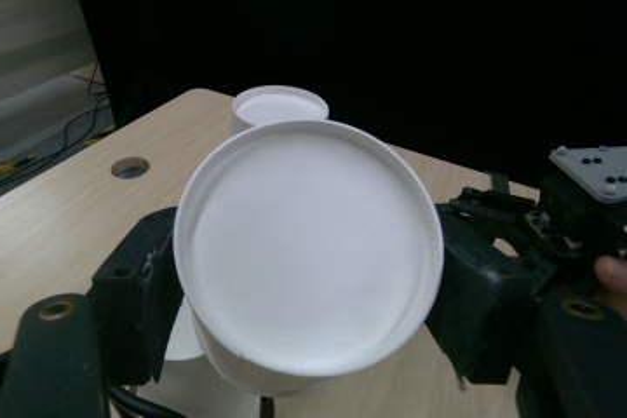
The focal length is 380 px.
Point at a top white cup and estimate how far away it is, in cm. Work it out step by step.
Location: (267, 105)
Edges: (234, 112), (322, 97)
Apparent span = √((322 - 234)² + (112 - 97)²) = 89 px
Actual span ≈ 5.4 cm
Depth = focal length × actual span / apparent span = 380 × 5.4 / 89 = 23.1 cm
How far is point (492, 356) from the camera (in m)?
0.071
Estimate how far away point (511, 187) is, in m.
0.494
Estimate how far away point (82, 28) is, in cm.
165.8
